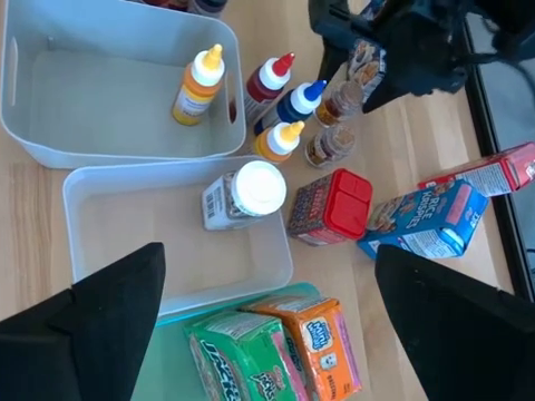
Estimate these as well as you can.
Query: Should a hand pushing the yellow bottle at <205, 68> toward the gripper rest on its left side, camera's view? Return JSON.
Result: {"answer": "yes"}
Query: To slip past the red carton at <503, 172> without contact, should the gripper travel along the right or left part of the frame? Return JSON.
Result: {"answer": "left"}
